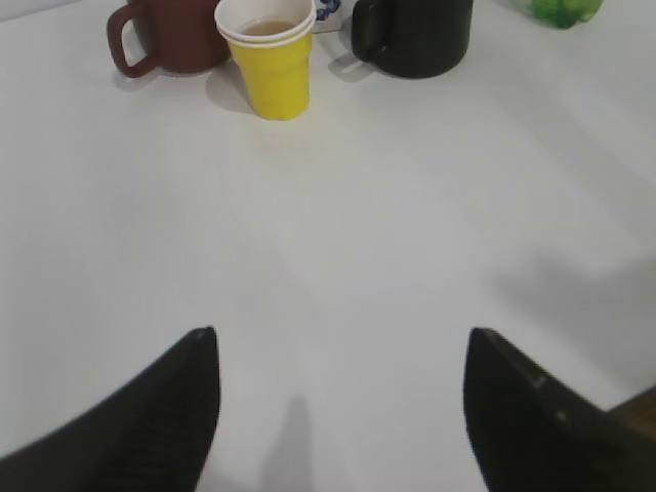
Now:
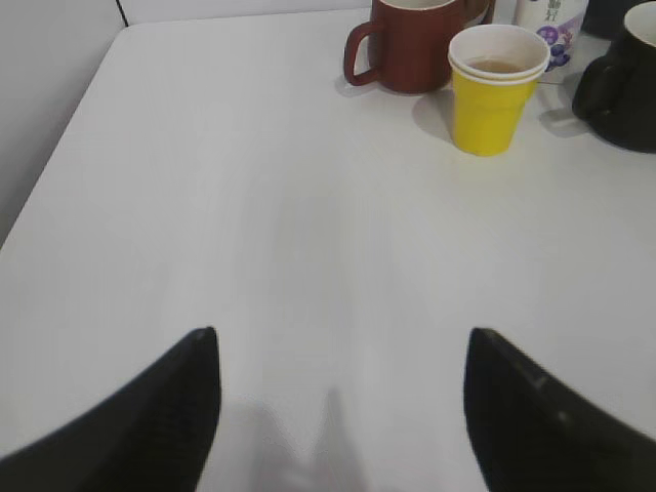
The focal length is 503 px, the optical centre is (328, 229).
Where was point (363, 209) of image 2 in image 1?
[183, 208]
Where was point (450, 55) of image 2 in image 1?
[219, 27]
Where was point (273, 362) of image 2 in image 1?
hidden
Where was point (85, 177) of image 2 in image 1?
out of view
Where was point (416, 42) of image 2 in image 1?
[184, 17]
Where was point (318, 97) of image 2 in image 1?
[98, 99]
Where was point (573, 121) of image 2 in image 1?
[359, 64]
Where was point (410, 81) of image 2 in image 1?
[193, 59]
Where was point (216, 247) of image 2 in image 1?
[25, 303]
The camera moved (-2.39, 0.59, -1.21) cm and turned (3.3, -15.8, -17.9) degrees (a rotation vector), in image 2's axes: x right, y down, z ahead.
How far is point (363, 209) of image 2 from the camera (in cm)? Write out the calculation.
In image 1: (183, 208)
Lens distortion: small
With the camera's turn undone = (183, 208) rotated by (-3.3, 15.8, 17.9) degrees = (332, 216)
Shift in x = 332 - 363 = -31 px
Pixels from centre = 332 - 328 = 4 px
Depth = (focal length * move right - pixels from centre * move ahead) / shift = (503 * (-2.39) - 4 * (-1.21)) / (-31) = (-1202.17 - (-4.84)) / (-31) = -1197.33 / (-31) = 38.6 cm
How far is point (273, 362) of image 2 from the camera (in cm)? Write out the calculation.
In image 1: hidden, so can't triangulate
Depth ~ 30.7 cm
